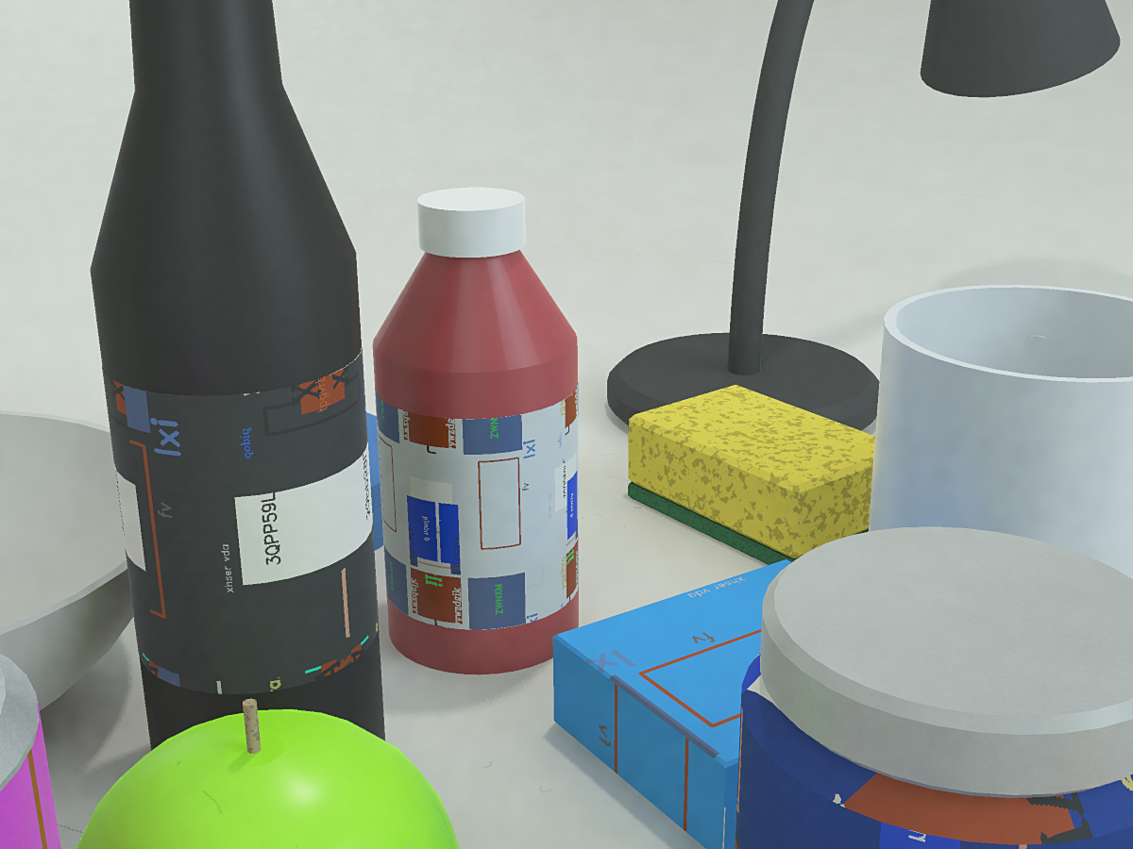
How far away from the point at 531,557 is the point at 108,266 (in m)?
0.154

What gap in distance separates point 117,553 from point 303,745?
19.6cm

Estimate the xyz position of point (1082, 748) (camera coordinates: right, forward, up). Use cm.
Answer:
(8.0, 22.9, -5.0)

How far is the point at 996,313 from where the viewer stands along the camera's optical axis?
1.500 ft

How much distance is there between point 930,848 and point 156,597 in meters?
0.192

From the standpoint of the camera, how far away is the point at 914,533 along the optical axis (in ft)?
0.950

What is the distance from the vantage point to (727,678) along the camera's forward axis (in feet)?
1.236

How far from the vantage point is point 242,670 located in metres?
0.347

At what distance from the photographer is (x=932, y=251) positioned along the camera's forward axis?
0.888m

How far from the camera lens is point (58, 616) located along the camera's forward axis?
1.171 ft

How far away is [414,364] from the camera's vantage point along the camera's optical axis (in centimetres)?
40.4

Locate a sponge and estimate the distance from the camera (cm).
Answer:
(752, 472), 49.4 cm

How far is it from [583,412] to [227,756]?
37.7cm

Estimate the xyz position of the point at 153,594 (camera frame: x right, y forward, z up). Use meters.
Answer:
(-0.097, 0.347, -0.040)

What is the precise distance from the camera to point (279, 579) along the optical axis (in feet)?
1.119

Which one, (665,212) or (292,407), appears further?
(665,212)

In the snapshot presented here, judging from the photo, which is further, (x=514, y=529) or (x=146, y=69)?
(x=514, y=529)

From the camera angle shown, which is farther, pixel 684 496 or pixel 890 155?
pixel 890 155
